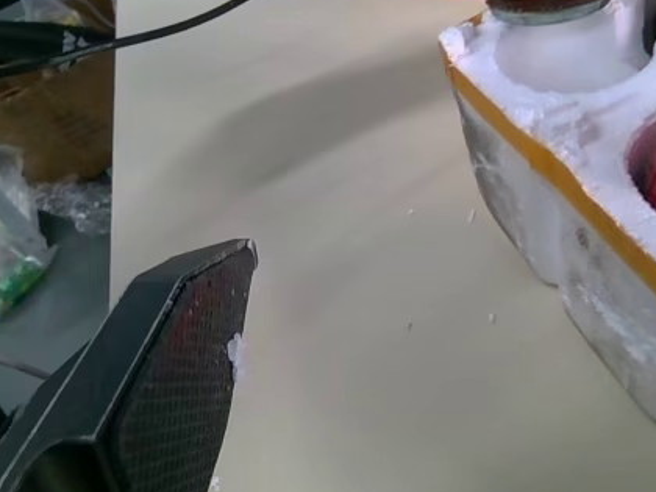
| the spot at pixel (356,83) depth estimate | 44.2 centimetres |
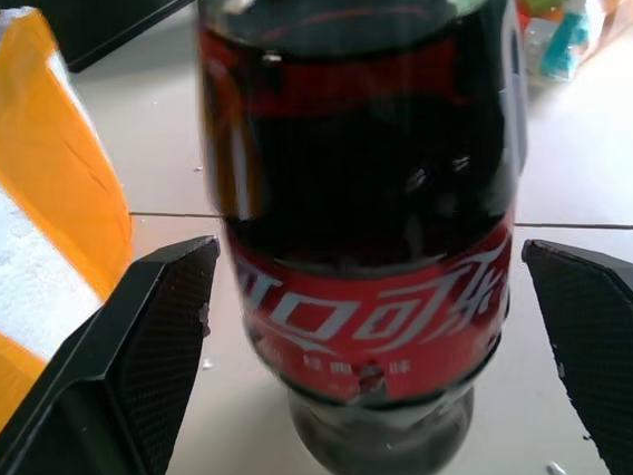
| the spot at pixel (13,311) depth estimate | 13.3 centimetres |
